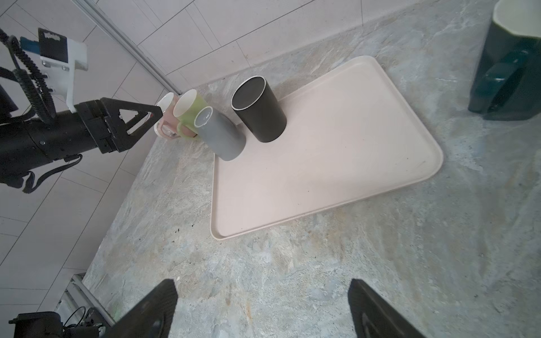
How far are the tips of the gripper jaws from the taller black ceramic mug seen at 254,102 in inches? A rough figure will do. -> 12 in
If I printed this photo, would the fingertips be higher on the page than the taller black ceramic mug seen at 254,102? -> no
